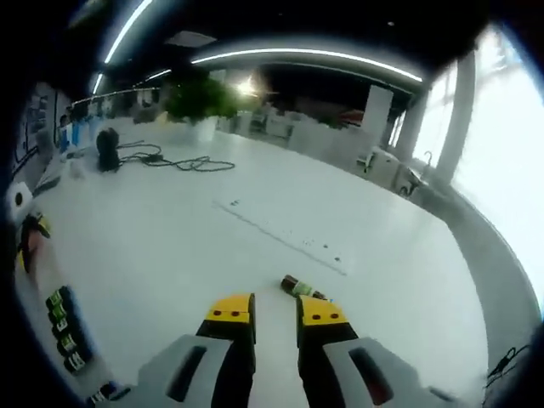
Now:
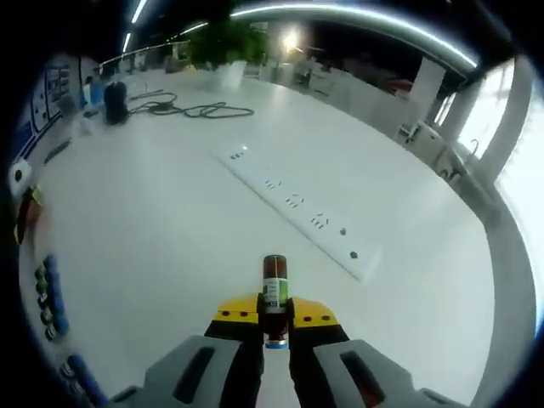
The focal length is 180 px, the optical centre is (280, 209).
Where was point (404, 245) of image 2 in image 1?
[374, 247]
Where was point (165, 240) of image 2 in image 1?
[201, 268]
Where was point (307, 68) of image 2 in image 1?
[263, 114]
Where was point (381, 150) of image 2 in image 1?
[342, 184]
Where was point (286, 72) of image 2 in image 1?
[245, 120]
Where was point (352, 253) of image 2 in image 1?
[338, 258]
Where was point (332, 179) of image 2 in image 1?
[311, 213]
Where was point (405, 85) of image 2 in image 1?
[357, 115]
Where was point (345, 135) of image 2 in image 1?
[312, 177]
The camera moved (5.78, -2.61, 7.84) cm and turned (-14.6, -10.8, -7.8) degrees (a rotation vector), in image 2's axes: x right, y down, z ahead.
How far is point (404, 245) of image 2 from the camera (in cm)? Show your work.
In image 1: (374, 247)
Lens distortion: too large to triangulate
Depth by eye ≈ 22.3 cm
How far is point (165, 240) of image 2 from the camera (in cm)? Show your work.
In image 1: (201, 268)
Lens distortion: too large to triangulate
Depth by eye ≈ 16.8 cm
